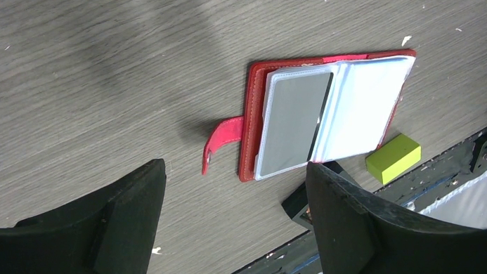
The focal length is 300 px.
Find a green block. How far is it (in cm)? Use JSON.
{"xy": [395, 157], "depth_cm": 30.9}
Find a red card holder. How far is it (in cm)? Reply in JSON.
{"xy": [240, 128], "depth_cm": 22.9}
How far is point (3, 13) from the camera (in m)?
0.138
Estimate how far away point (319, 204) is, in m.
0.123
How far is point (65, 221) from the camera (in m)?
0.073
